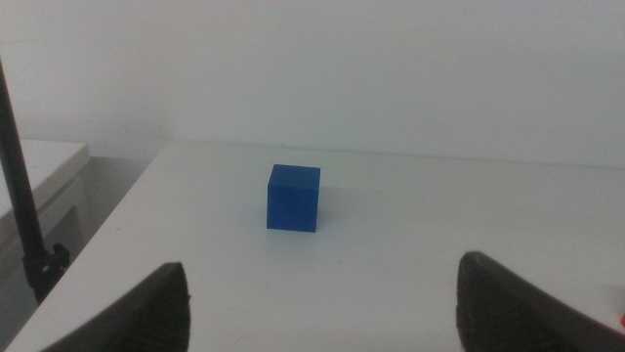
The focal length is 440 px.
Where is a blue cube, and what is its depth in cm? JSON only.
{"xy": [294, 198], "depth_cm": 44.2}
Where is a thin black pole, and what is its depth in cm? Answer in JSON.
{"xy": [23, 211], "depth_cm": 43.5}
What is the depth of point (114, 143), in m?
0.653
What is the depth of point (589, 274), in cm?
42.1
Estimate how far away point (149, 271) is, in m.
0.392
